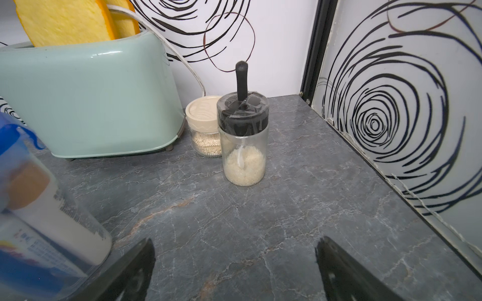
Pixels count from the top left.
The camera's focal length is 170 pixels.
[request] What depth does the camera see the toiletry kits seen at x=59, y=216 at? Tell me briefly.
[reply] The toiletry kits seen at x=59, y=216 sits about 13.1 centimeters away.
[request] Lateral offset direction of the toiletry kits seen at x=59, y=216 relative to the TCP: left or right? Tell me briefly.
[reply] The toiletry kits seen at x=59, y=216? left.
